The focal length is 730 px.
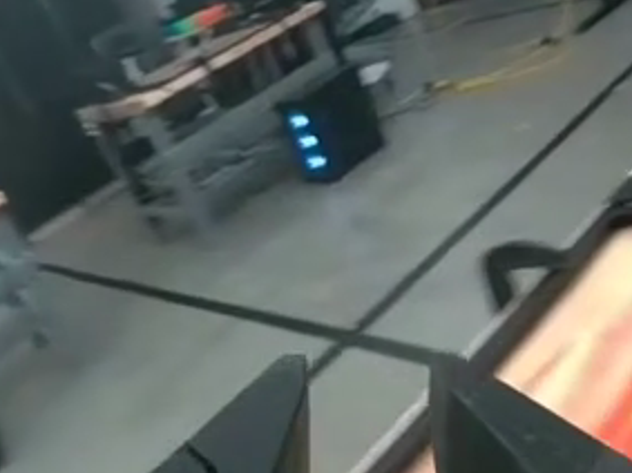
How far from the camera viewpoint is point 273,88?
4023 mm

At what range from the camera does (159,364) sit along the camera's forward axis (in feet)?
9.648

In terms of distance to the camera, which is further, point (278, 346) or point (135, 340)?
point (135, 340)

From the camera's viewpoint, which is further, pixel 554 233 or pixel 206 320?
pixel 206 320

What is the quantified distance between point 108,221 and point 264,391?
206.19 inches

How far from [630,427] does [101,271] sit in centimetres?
405.9

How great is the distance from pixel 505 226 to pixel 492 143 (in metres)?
0.892

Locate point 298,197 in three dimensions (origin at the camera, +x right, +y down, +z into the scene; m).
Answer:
(-0.100, -0.212, 3.987)

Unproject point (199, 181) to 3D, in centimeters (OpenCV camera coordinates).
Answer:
(-64.5, -30.0, 401.4)

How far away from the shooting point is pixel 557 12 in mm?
5066

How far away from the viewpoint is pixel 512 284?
776 mm

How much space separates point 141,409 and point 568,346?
226.8 cm

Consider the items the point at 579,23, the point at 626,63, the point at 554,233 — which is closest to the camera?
the point at 554,233

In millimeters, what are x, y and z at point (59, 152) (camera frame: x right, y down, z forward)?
(-1658, -538, 4655)

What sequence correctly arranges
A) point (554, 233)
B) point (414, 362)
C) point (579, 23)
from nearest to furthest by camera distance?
point (414, 362) < point (554, 233) < point (579, 23)

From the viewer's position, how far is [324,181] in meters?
4.037

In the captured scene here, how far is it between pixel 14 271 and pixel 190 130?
3.731 ft

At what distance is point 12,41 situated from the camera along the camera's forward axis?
4419 millimetres

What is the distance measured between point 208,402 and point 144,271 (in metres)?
1.606

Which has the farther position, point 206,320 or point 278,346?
point 206,320

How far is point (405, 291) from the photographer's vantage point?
2632 mm

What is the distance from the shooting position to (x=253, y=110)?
3921 millimetres

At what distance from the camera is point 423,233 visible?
117.48 inches
